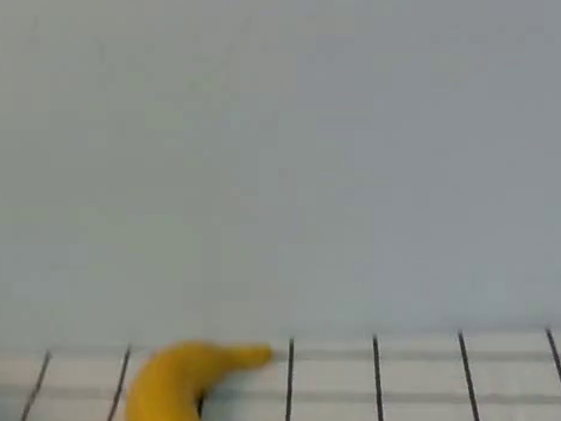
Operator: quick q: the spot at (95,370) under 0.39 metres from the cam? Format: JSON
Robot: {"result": false}
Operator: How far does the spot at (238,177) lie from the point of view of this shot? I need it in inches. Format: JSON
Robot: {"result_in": 22.4}
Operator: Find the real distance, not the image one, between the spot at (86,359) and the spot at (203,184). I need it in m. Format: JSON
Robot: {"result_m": 0.130}
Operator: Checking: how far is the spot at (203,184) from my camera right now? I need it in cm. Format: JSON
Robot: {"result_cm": 57.0}
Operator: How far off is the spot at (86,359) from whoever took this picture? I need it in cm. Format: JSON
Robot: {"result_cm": 61.2}
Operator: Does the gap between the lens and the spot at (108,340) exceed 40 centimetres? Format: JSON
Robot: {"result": true}
